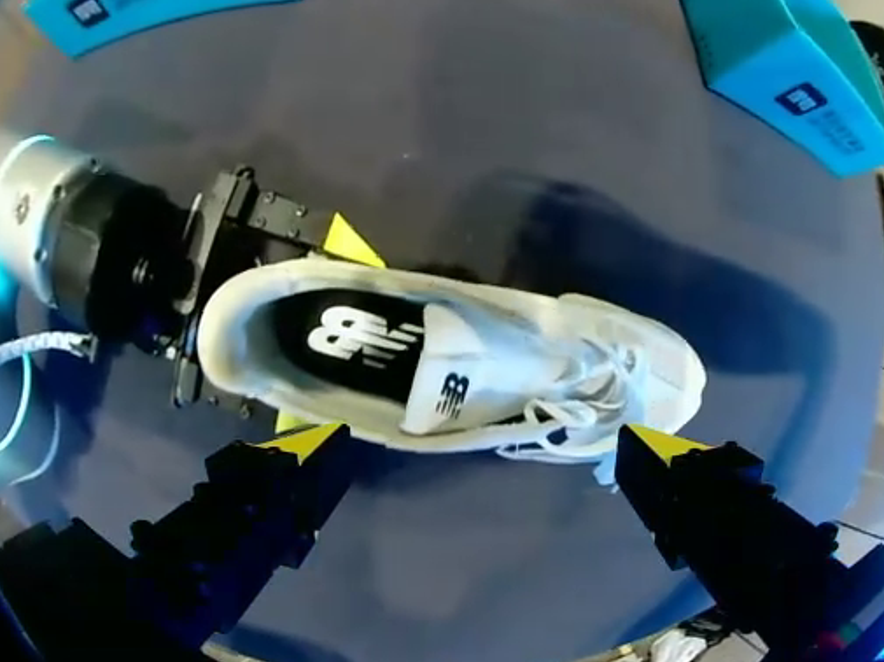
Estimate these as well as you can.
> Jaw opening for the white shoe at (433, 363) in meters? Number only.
0.067
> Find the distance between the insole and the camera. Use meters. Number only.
0.184
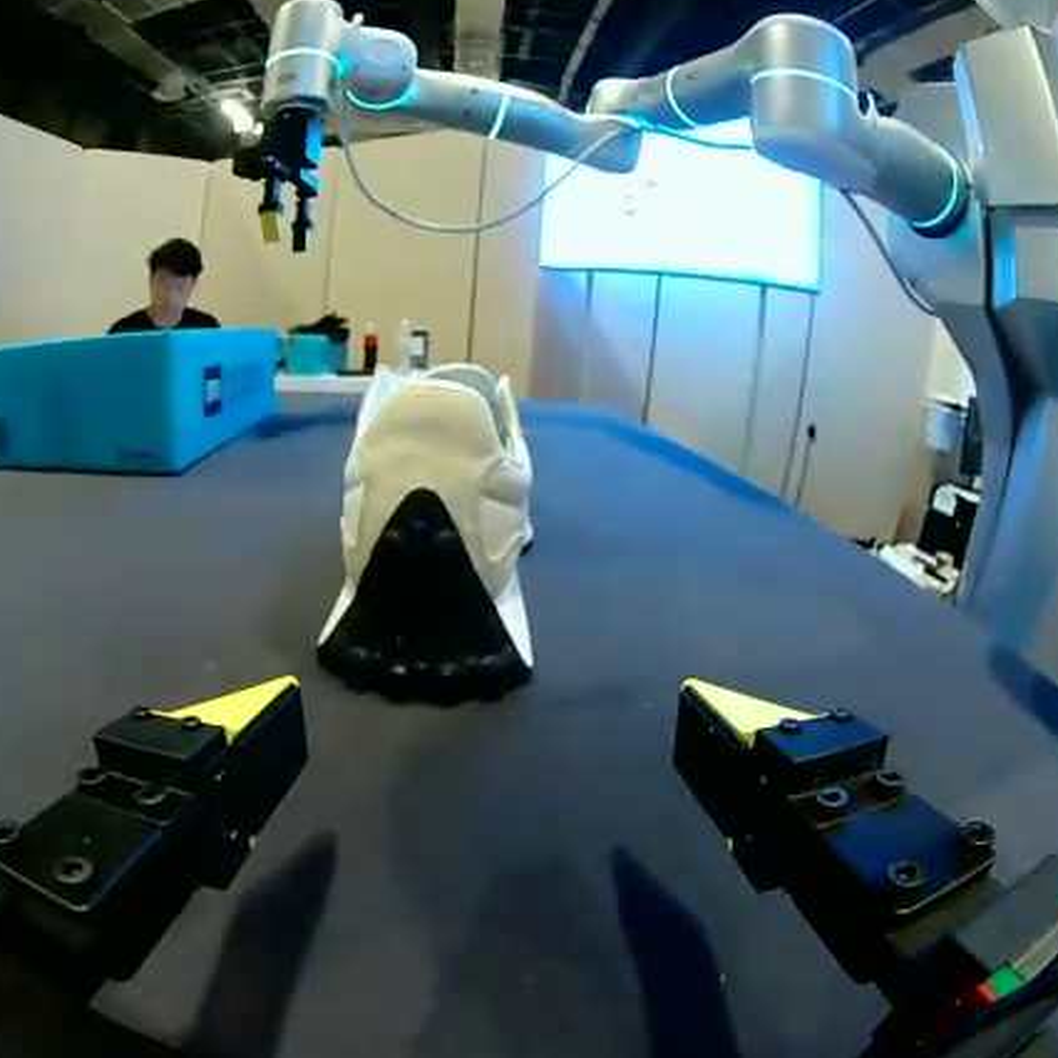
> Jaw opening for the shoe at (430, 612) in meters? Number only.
0.074
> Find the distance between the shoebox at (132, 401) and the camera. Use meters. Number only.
0.416
